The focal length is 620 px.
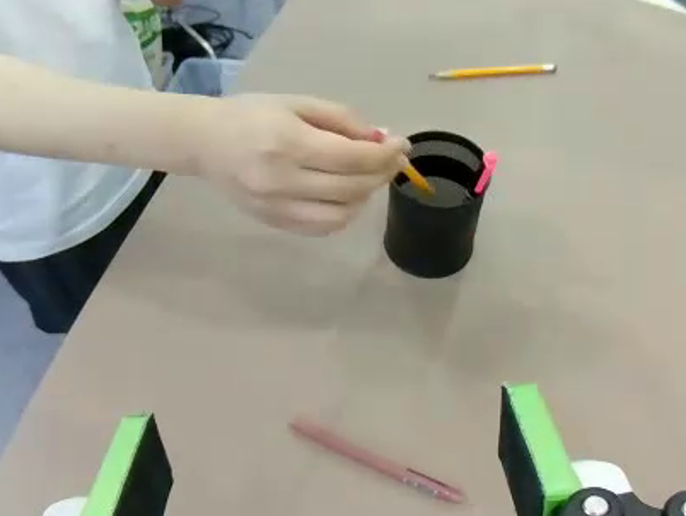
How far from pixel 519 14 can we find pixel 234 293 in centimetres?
54.6

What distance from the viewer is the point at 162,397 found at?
48.5 cm

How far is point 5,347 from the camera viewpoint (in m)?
1.572

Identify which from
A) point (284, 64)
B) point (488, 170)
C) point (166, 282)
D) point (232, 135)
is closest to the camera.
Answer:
point (232, 135)

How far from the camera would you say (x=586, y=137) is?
2.096 ft

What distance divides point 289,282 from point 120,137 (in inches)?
8.16

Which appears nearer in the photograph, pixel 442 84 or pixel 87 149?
pixel 87 149

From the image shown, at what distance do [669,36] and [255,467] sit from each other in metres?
0.772

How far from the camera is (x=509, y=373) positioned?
0.489 metres

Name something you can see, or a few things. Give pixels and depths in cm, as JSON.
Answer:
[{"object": "black pen holder", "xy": [436, 211], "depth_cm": 46.8}, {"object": "reddish-brown pen", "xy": [379, 462], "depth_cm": 44.8}, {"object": "yellow pencil", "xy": [492, 72], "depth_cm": 69.7}]

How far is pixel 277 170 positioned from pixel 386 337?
19.5cm

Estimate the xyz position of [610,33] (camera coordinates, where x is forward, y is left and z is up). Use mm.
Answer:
(755, -368, 303)

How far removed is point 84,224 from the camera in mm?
732

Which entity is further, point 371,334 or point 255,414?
point 371,334

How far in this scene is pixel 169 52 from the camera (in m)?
2.104

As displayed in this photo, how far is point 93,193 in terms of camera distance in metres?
0.719

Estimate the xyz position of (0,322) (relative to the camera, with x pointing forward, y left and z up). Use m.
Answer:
(1.619, 1.001, -0.194)

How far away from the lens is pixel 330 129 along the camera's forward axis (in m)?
0.403
